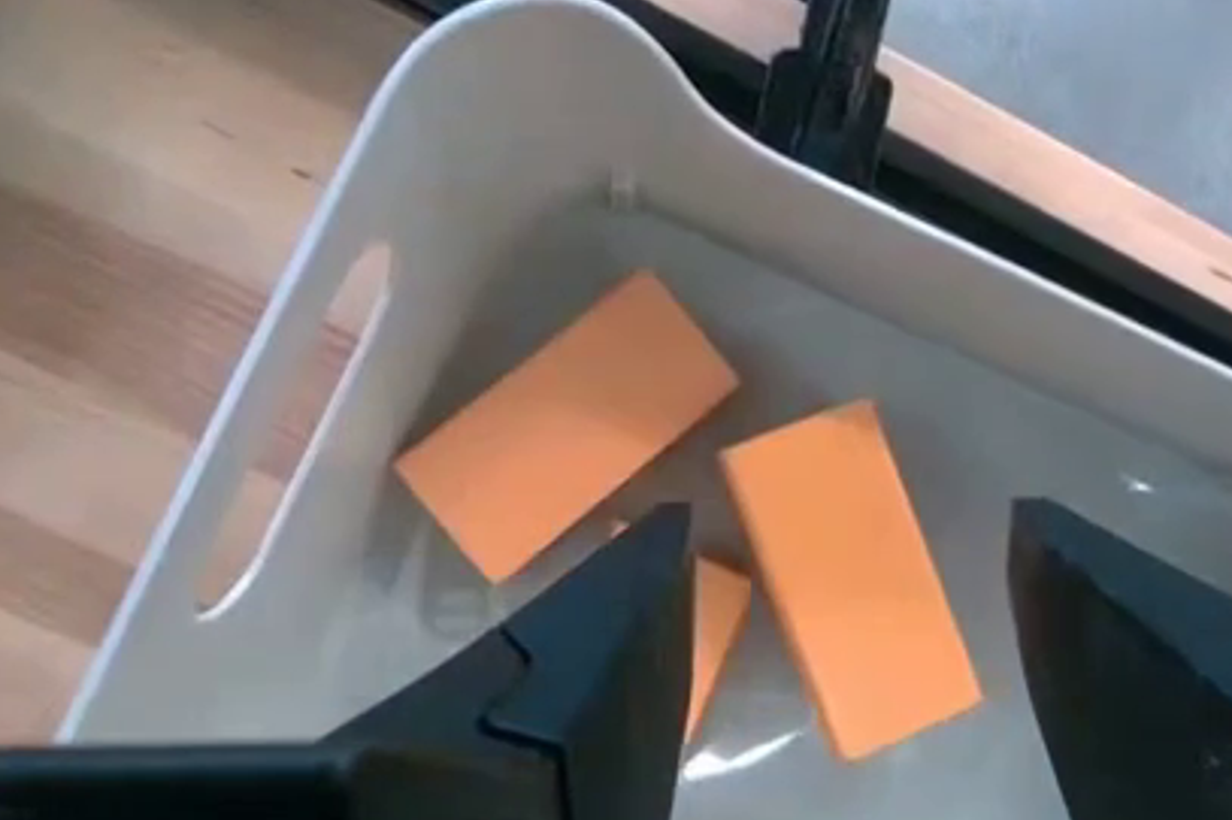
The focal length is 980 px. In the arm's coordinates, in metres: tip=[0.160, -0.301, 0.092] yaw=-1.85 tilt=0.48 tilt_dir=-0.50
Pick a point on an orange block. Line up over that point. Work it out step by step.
Orange block: at (849, 570)
Going straight down, the gripper lands at: (778, 516)
Error right in the picture ≈ 0.013 m
Error up in the picture ≈ -0.010 m
Picture right, in the arm's axes = (cos(yaw), sin(yaw)) = (cos(-1.85), sin(-1.85)) = (-0.276, -0.961)
Picture up, in the arm's axes = (-sin(yaw), cos(yaw)) = (0.961, -0.276)
Move = error right × picture right + error up × picture up = 0.013 × (-0.276, -0.961) + (-0.010) × (0.961, -0.276) = (-0.013, -0.010) m
New position = tip + move = (0.160, -0.301) + (-0.013, -0.010) = (0.147, -0.311) m
Length of the move = √((-0.013)² + (-0.010)²) = 0.016 m
Lined up before the move (within 0.02 m)? 0.016 < 0.02, so yes
